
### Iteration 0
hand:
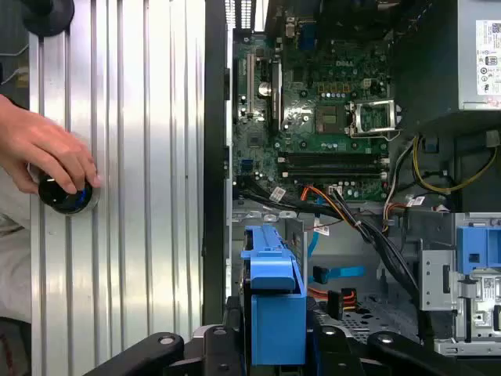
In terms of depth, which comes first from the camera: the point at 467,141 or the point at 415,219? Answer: the point at 415,219

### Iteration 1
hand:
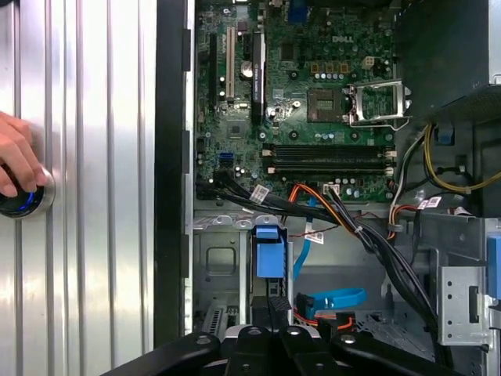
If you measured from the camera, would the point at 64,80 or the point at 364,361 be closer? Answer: the point at 364,361
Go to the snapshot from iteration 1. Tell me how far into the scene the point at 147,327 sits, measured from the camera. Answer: 40.1 centimeters
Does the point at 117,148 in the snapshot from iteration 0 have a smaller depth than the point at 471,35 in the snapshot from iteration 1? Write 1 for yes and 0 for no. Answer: 0
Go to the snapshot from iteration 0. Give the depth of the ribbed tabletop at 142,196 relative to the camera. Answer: 47.1 centimeters
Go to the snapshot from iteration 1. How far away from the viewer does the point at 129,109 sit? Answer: 40.2 centimeters
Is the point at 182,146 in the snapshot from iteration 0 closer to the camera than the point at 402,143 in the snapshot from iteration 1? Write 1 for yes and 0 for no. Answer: 0
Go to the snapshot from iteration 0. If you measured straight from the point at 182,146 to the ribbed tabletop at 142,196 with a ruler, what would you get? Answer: 9.9 centimeters
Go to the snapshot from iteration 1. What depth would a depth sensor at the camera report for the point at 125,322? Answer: 39.8 centimeters
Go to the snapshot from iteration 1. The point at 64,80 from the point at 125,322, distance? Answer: 32.4 centimeters
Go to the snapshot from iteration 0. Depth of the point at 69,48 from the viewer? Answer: 47.5 centimeters
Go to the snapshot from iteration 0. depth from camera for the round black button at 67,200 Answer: 42.2 centimeters
